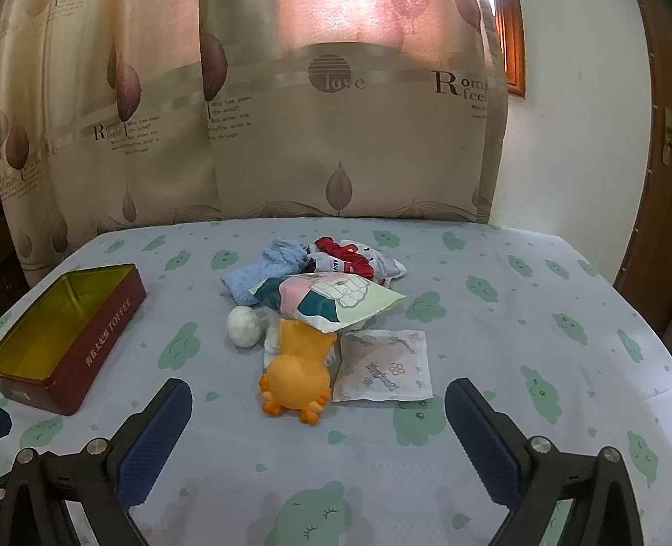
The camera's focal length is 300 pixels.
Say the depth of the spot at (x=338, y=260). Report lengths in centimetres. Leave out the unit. 30.6
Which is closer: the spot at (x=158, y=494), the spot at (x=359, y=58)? spot at (x=158, y=494)
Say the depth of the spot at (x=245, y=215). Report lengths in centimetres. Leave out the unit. 62.0
